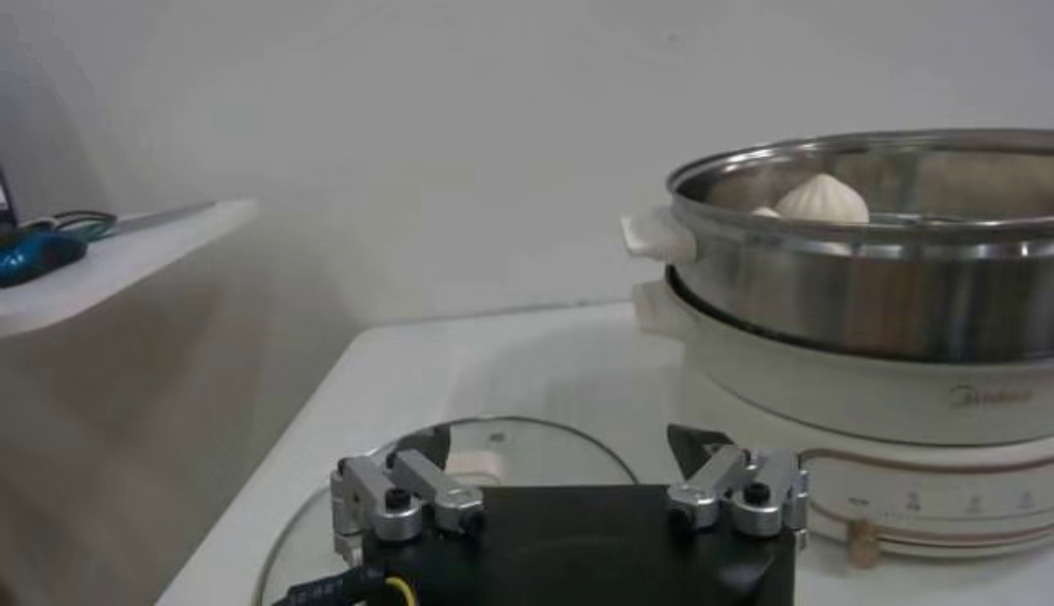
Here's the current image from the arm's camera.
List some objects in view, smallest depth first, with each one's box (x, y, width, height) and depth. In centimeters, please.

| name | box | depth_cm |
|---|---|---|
| white electric cooker | [634, 282, 420, 283] | 31.2 |
| blue computer mouse | [0, 227, 87, 61] | 40.8 |

